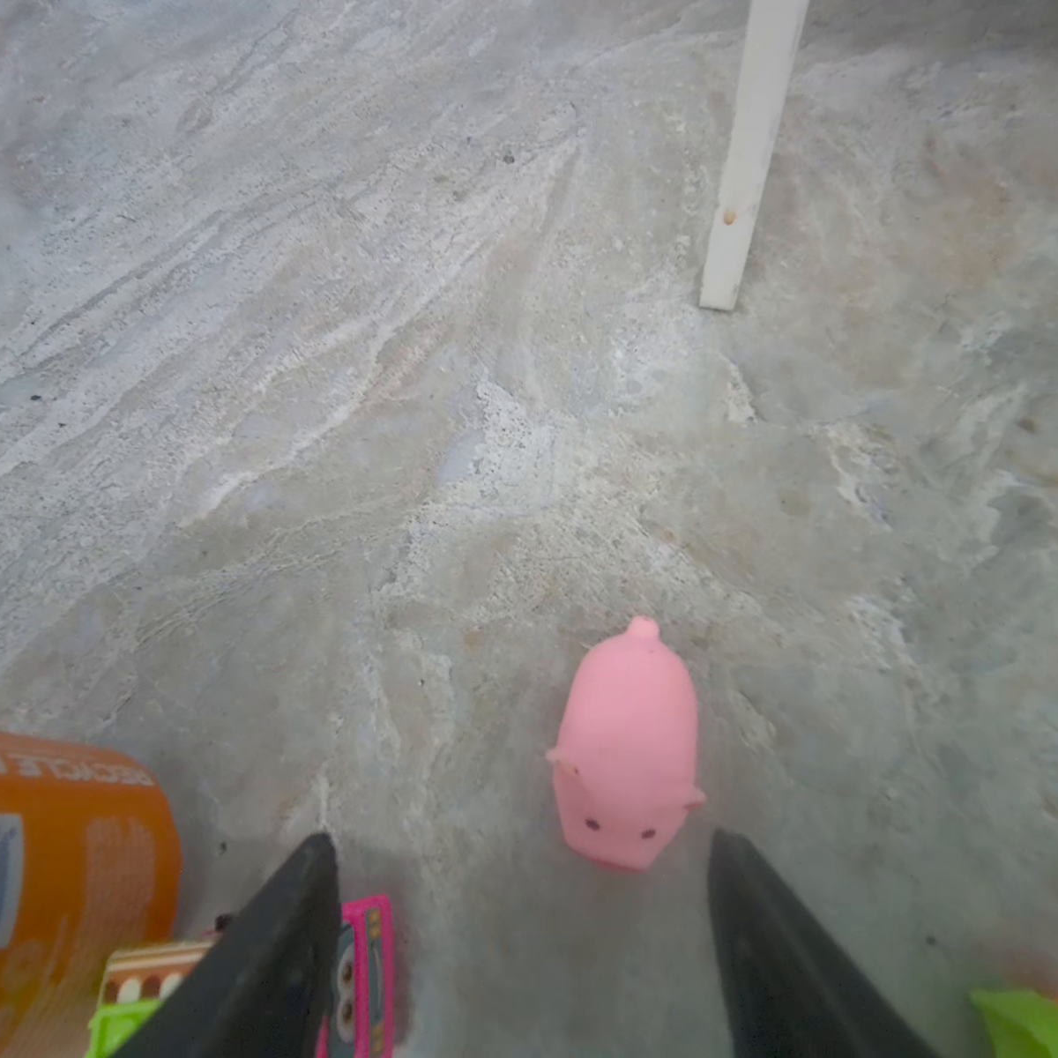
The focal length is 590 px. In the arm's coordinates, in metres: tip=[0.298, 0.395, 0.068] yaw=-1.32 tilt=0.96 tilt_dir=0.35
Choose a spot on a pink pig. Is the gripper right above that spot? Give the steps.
Pink pig: at (624, 750)
Where the gripper would land: (546, 864)
Offset right in the image ≈ 0.020 m
Offset up in the image ≈ 0.020 m
Image right, in the arm's axes = (cos(yaw), sin(yaw)) = (cos(-1.32), sin(-1.32)) = (0.248, -0.969)
Image up, in the arm's axes = (-sin(yaw), cos(yaw)) = (0.969, 0.248)
Move = offset right · image right + offset up · image up = 0.020 · (0.248, -0.969) + 0.020 · (0.969, 0.248) = (0.024, -0.014) m
Goal = tip + move = (0.298, 0.395) + (0.024, -0.014) = (0.322, 0.381) m
Distance to move = √(0.024² + (-0.014)²) = 0.028 m
Lined up (within 0.02 m)? 0.028 ≥ 0.02, so no
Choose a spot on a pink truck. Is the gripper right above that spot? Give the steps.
Pink truck: at (364, 971)
Where the gripper would land: (546, 864)
Offset right in the image ≈ -0.036 m
Offset up in the image ≈ -0.017 m
Image right, in the arm's axes = (cos(yaw), sin(yaw)) = (cos(-1.32), sin(-1.32)) = (0.248, -0.969)
Image up, in the arm's axes = (-sin(yaw), cos(yaw)) = (0.969, 0.248)
Move = offset right · image right + offset up · image up = -0.036 · (0.248, -0.969) + (-0.017) · (0.969, 0.248) = (-0.025, 0.031) m
Goal = tip + move = (0.298, 0.395) + (-0.025, 0.031) = (0.273, 0.426) m
Distance to move = √((-0.025)² + 0.031²) = 0.040 m
Lined up (within 0.02 m)? 0.040 ≥ 0.02, so no
